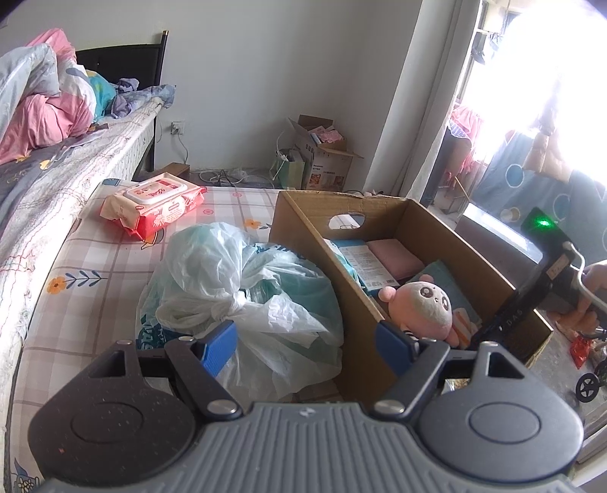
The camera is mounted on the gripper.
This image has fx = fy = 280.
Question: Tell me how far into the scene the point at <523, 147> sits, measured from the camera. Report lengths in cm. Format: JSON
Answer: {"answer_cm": 171.3}

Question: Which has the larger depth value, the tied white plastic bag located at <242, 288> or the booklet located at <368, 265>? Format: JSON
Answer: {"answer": "booklet"}

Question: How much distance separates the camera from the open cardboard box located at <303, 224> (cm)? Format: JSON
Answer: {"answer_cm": 34.8}

